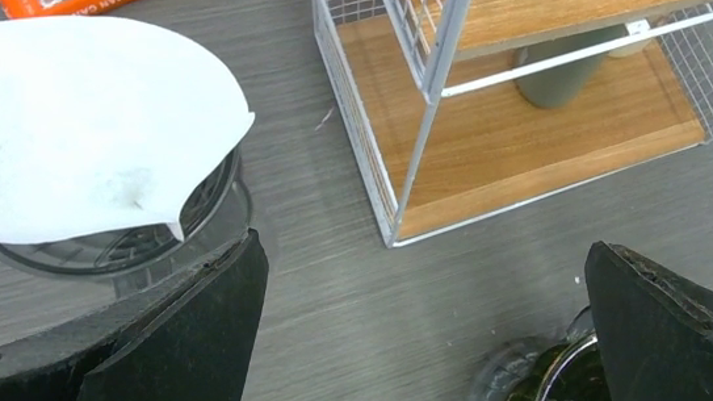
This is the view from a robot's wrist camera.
Depth-wise, along the approach, the white paper coffee filter at pixel (63, 120) lies in front of the fingers by 6.7 centimeters.
The left/right gap between the gripper fingers and the white paper coffee filter at pixel (63, 120) measures 13.2 centimeters to the left.
